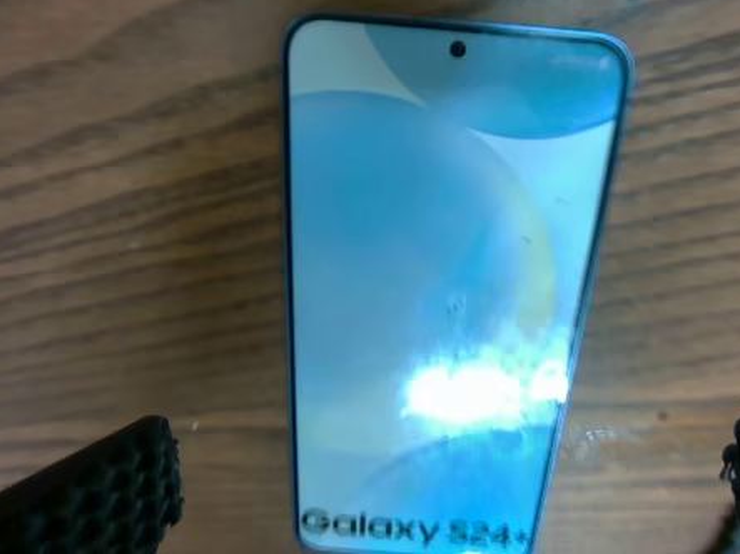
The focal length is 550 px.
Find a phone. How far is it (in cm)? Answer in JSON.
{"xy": [451, 119], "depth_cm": 11.8}
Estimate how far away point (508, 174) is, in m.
0.12
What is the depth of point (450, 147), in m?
0.12
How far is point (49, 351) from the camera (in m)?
0.15
